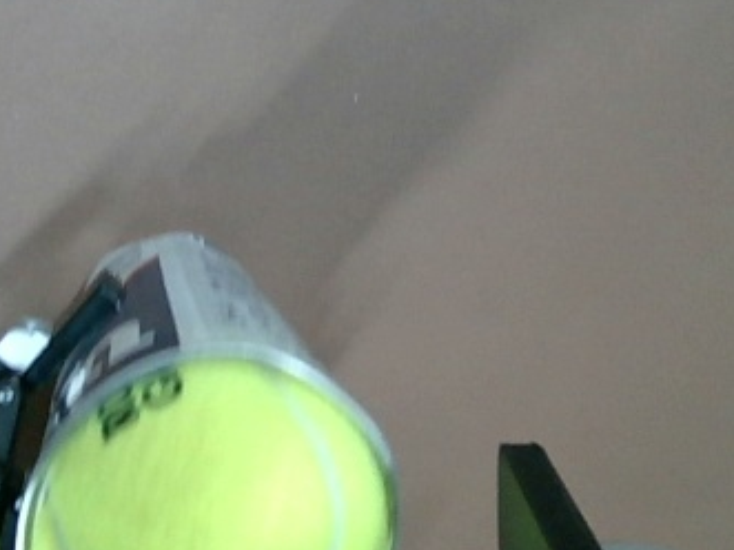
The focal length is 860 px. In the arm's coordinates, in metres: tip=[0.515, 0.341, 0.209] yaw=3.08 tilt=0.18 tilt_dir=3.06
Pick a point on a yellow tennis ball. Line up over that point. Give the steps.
Yellow tennis ball: at (194, 524)
Going straight down, the gripper lands at: (240, 432)
Offset right in the image ≈ -0.010 m
Offset up in the image ≈ -0.017 m
Image right, in the arm's axes = (cos(yaw), sin(yaw)) = (cos(3.08), sin(3.08)) = (-0.998, 0.062)
Image up, in the arm's axes = (-sin(yaw), cos(yaw)) = (-0.062, -0.998)
Move = offset right × image right + offset up × image up = -0.010 × (-0.998, 0.062) + (-0.017) × (-0.062, -0.998) = (0.011, 0.016) m
Goal = tip + move = (0.515, 0.341) + (0.011, 0.016) = (0.526, 0.357) m
Length of the move = √(0.011² + 0.016²) = 0.019 m
Lined up to begin with (within 0.02 m)? 0.019 < 0.02, so yes
